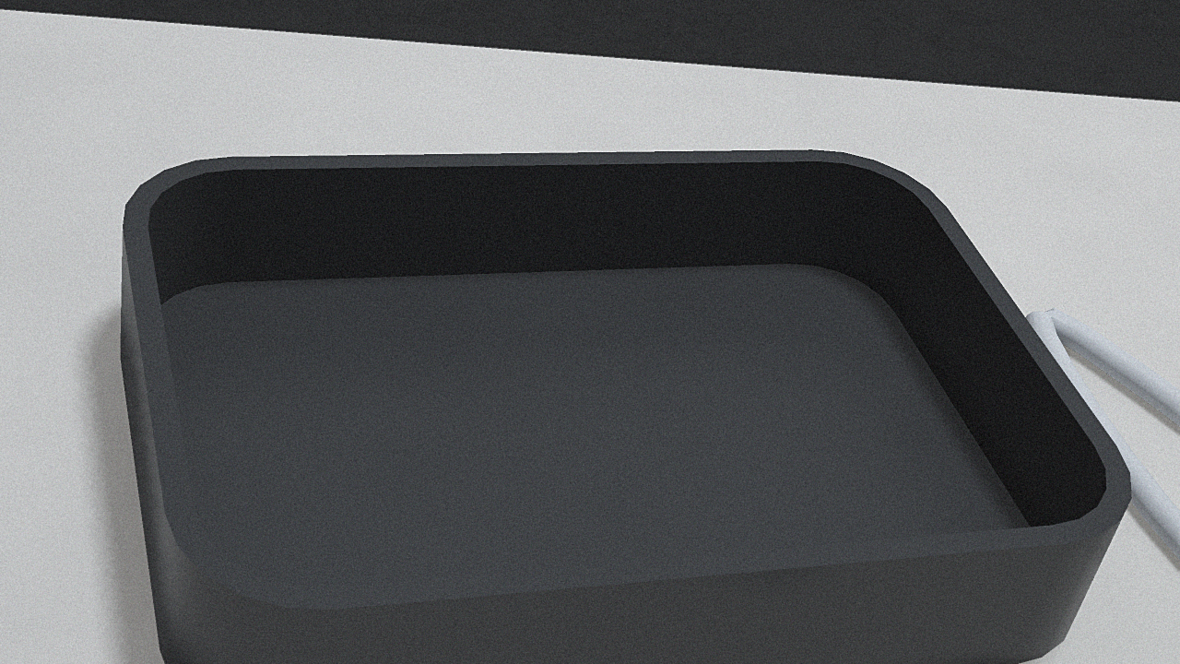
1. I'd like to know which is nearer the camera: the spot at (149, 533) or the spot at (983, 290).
That's the spot at (149, 533).
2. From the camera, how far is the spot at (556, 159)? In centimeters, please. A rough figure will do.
Around 34 cm.
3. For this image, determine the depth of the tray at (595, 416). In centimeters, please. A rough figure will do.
32 cm, roughly.
